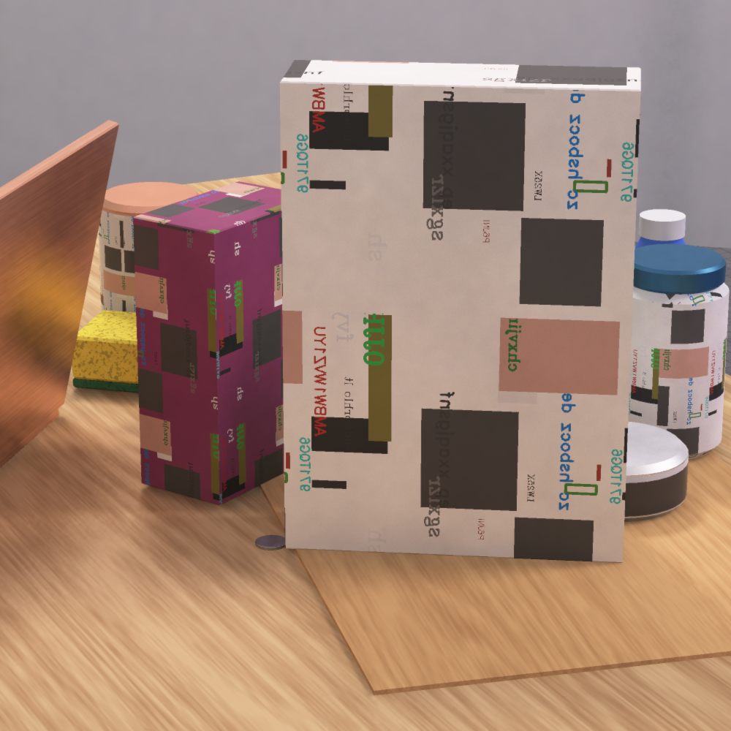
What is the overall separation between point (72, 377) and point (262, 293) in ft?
0.908

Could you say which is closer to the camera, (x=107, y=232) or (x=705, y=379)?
(x=705, y=379)

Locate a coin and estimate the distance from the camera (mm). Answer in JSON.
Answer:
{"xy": [270, 542], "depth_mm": 1411}

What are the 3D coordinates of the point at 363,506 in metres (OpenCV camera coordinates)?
(-0.001, 0.080, 1.387)

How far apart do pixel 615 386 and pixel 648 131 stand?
2.819 meters

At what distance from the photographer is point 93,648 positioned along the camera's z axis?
50.52 inches

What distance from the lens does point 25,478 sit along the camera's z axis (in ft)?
4.958

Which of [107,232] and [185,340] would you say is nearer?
[185,340]

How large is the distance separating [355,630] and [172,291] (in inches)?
10.04

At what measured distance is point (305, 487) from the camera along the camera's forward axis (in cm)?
138.7

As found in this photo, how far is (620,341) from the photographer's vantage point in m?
1.339

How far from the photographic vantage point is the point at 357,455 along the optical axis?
1.377m

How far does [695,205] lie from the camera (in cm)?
413.8

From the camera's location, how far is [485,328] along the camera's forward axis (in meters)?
1.345

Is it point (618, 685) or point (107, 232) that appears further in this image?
point (107, 232)

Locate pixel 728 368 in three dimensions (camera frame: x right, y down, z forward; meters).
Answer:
(0.529, 0.005, 3.559)

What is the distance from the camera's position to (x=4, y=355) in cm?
146.3
